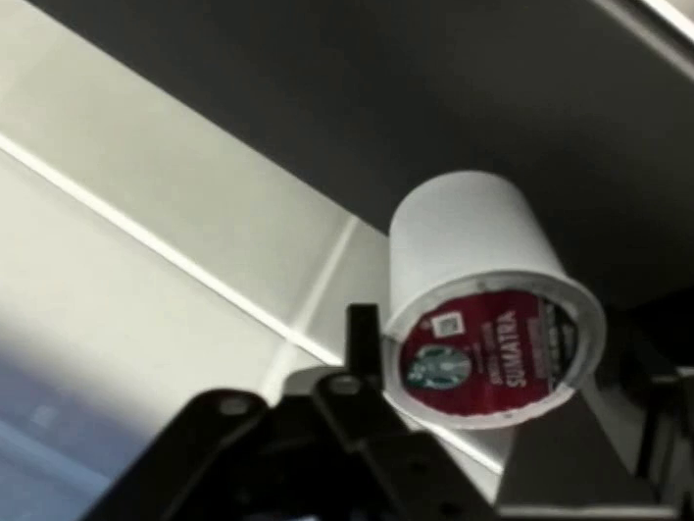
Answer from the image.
Estimate depth: the coffee pod near x=476, y=237.
around 15.5 cm
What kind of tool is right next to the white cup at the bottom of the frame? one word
Gripper
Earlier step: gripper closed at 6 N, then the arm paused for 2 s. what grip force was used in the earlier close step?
6 N
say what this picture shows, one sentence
A black robot gripper is at a white single-serve cup with a dark red printed lid, with a dark surface and light tiles behind it.
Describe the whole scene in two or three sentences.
A wrist-camera view shows black gripper parts along the bottom edge and a white coffee pod tilted so its red Starbucks Sumatra lid faces the camera. Behind it, a dark flat surface fills the upper part of the view, with pale tiles and light grout lines on the left. The lower left corner has a blurry bluish area.
